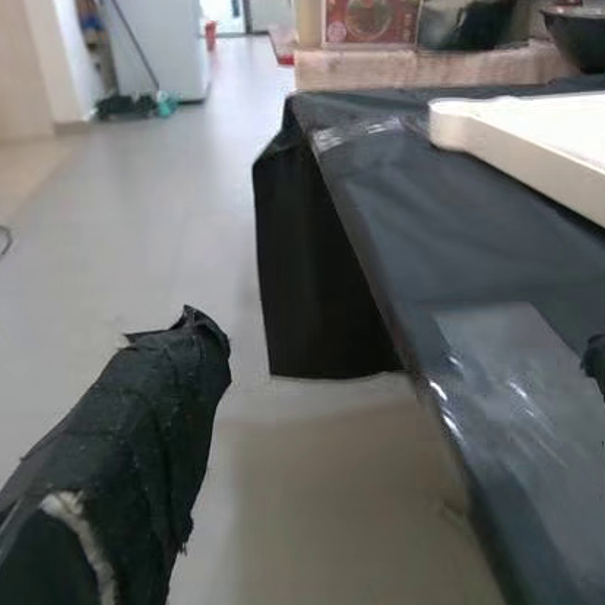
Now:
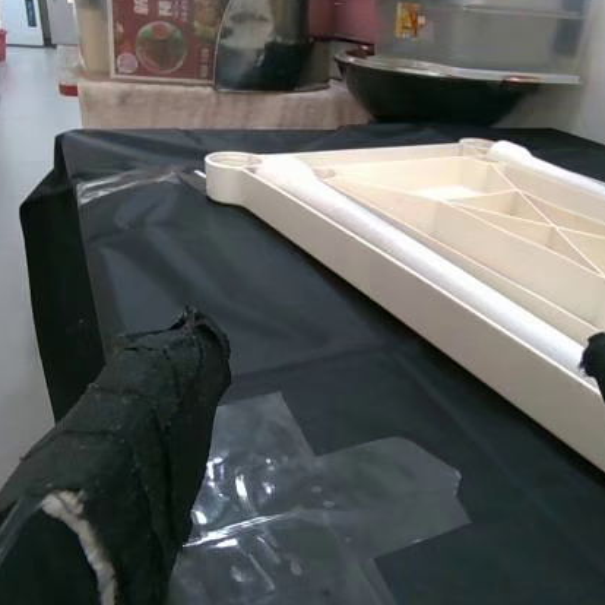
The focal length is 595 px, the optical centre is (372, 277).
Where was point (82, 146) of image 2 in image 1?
[312, 104]
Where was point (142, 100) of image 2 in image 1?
[350, 66]
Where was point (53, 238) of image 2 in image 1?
[278, 194]
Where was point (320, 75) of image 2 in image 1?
[520, 33]
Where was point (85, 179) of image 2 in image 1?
[321, 129]
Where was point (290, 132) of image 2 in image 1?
[500, 86]
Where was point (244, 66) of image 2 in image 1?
[446, 27]
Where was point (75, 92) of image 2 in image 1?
[292, 62]
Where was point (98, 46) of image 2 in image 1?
[312, 18]
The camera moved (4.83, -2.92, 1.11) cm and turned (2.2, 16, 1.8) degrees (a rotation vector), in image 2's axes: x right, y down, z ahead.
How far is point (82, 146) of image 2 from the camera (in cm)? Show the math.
Same point in image 1: (312, 104)
Lens distortion: small
Without the rotation = (312, 104) rotated by (-2.2, -16, -1.8) degrees = (131, 122)
Parallax in x = 131 − 82 = 49 px
Pixels from centre = 131 − 372 = -241 px
Depth = (focal length × move right − pixels from centre × move ahead) ÷ parallax = (595 × 4.83 − (-241) × 1.11) ÷ 49 = (2873.85 − (-267.51)) ÷ 49 = 3141.36 ÷ 49 = 64.1 cm
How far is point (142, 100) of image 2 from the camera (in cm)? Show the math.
Same point in image 1: (350, 66)
Lens distortion: small
Without the rotation = (350, 66) rotated by (-2.2, -16, -1.8) degrees = (172, 85)
Parallax in x = 172 − 142 = 30 px
Pixels from centre = 172 − 372 = -200 px
Depth = (focal length × move right − pixels from centre × move ahead) ÷ parallax = (595 × 4.83 − (-200) × 1.11) ÷ 30 = (2873.85 − (-222)) ÷ 30 = 3095.85 ÷ 30 = 103.2 cm
